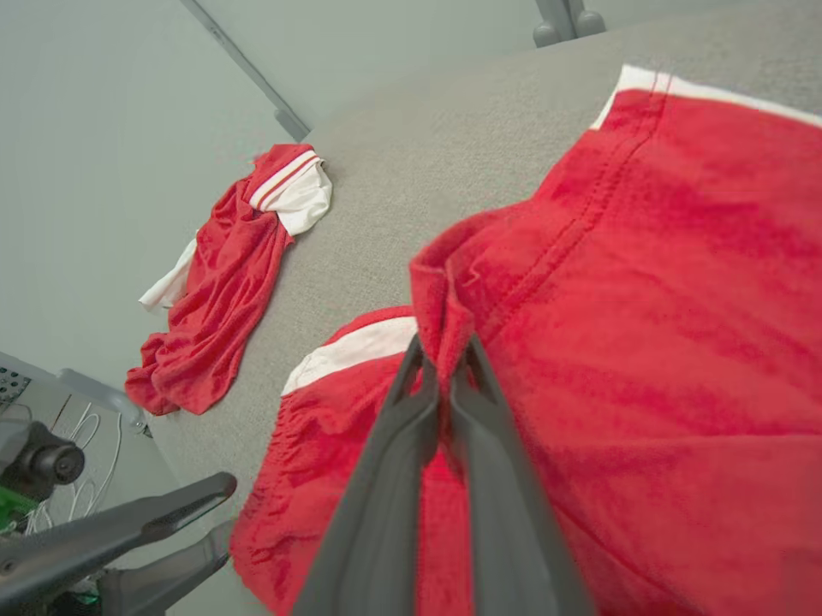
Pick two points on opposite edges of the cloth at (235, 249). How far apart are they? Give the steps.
Physical size ~ 26.4 cm
Edges: (148, 410), (294, 144)
Apparent size = sqrt((294 - 148)**2 + (410 - 144)**2) = 303 px
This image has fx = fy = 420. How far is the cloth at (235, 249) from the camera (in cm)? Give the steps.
Distance from the camera = focal length * physical size / apparent size = 420 * 26.4 / 303 = 36.6 cm
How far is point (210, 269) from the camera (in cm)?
37.5
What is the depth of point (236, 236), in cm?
34.7
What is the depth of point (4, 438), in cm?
17.9
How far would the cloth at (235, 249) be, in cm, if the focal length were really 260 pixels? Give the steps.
Distance from the camera = focal length * physical size / apparent size = 260 * 26.4 / 303 = 22.7 cm
